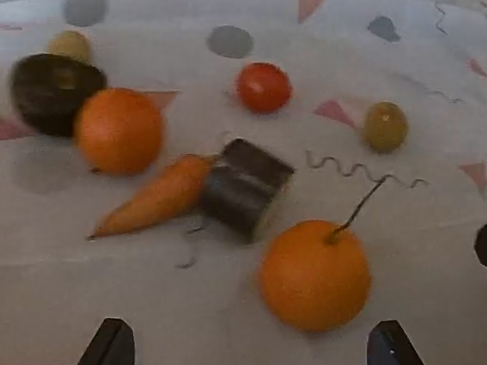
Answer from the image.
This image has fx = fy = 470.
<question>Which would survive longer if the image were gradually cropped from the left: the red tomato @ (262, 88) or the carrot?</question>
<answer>The red tomato.</answer>
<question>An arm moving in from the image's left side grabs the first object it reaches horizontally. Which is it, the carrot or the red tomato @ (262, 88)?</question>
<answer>The carrot.</answer>
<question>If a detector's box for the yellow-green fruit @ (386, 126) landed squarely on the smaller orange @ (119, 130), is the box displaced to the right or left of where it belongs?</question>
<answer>Left.</answer>
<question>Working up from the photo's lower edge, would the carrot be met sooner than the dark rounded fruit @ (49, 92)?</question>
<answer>Yes.</answer>
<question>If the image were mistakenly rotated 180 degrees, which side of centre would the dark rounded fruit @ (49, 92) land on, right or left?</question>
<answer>Right.</answer>
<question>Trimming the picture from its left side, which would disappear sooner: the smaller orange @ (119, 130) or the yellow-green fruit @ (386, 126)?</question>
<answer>The smaller orange.</answer>
